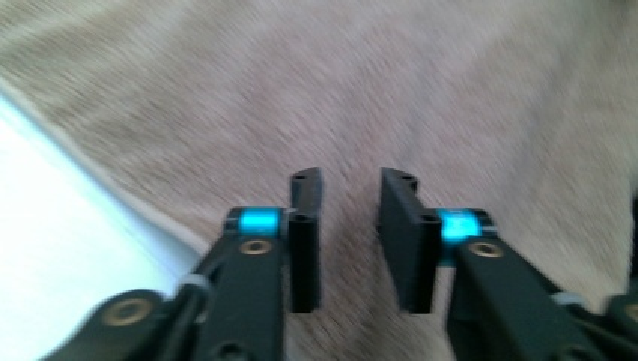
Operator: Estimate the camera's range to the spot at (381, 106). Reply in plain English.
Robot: It's about 16.4cm away.
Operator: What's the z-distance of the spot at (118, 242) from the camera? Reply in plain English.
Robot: About 12.1cm from the camera.
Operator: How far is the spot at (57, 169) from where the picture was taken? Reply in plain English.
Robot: Around 13.5cm.
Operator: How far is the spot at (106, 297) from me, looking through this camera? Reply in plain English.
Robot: Close to 11.1cm.
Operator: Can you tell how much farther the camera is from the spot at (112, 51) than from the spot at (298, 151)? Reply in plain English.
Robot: Something like 3.8cm.
